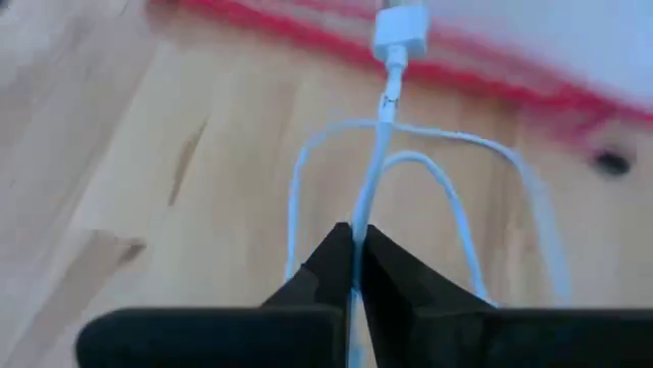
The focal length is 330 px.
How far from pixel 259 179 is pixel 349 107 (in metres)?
0.066

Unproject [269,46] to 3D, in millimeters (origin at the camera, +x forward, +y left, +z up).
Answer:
(203, 33, 83)

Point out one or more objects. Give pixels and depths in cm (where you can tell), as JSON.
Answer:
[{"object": "white plug", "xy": [400, 36], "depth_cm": 10.1}, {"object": "white cable", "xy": [408, 156]}]

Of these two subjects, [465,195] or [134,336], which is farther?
[465,195]

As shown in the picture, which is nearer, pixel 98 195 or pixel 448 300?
pixel 448 300

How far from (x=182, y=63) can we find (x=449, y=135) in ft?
0.528

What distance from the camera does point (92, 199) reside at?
0.164 m

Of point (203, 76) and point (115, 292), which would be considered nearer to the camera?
point (115, 292)

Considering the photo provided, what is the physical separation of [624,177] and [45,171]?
0.314 meters

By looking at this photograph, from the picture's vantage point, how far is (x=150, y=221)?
163 mm

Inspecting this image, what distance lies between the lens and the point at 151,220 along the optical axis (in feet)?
0.534

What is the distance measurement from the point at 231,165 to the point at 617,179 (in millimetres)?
216

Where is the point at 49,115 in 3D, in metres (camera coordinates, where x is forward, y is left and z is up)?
(0.178, 0.149, 0.037)

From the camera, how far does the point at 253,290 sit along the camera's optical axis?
15.4 centimetres

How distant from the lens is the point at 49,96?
0.182m

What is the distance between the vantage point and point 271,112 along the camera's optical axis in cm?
18.7

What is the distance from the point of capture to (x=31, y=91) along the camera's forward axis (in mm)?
183

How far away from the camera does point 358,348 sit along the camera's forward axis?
14.9 centimetres
